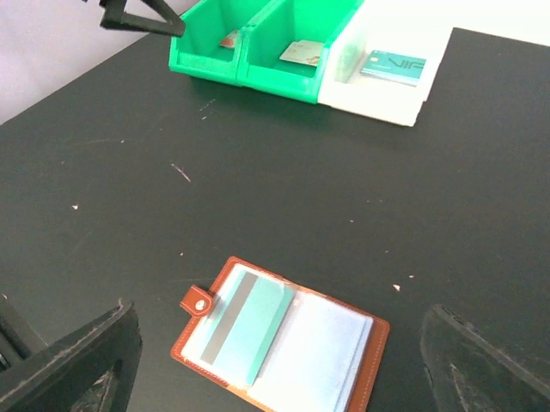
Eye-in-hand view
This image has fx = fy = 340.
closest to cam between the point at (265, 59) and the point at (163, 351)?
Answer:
point at (163, 351)
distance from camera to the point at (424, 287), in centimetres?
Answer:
30.0
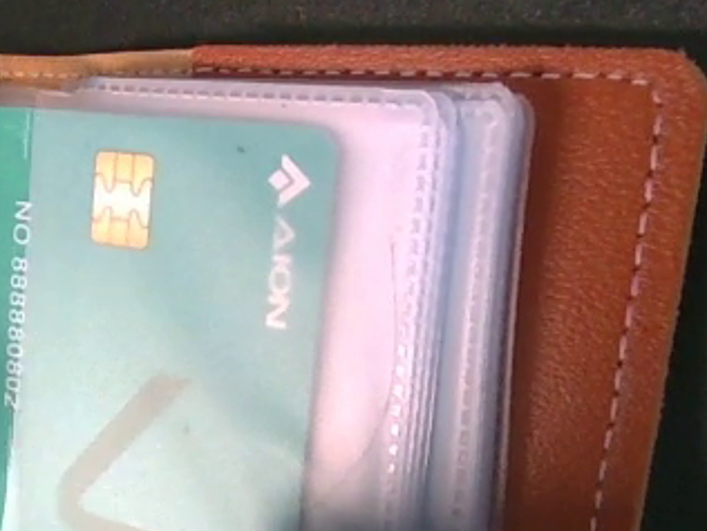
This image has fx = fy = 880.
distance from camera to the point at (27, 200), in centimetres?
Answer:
10.9
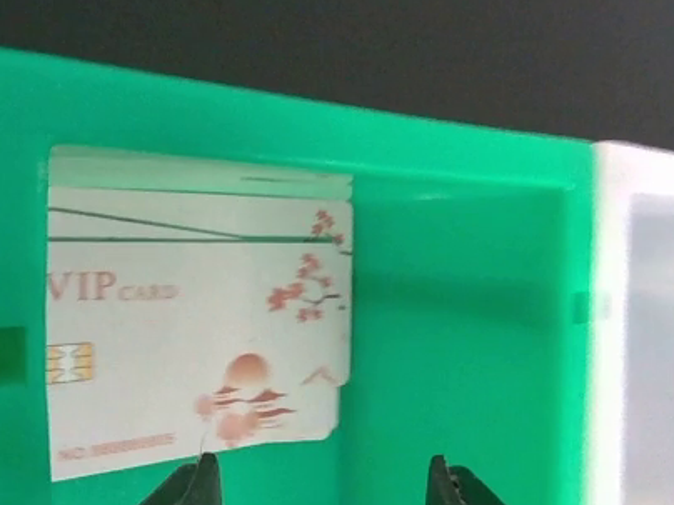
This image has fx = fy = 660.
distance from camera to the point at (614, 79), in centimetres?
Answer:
27.4
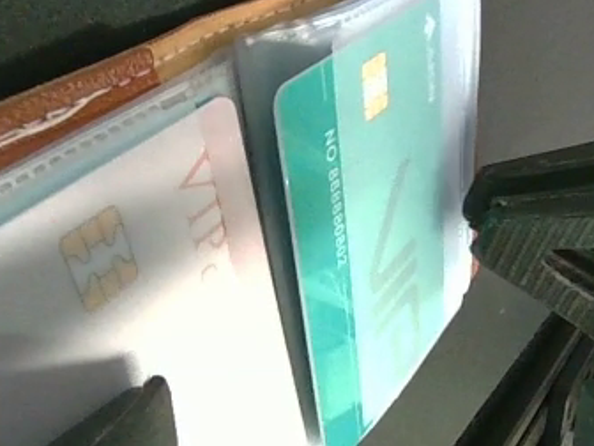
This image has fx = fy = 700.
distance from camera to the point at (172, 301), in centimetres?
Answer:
10.1
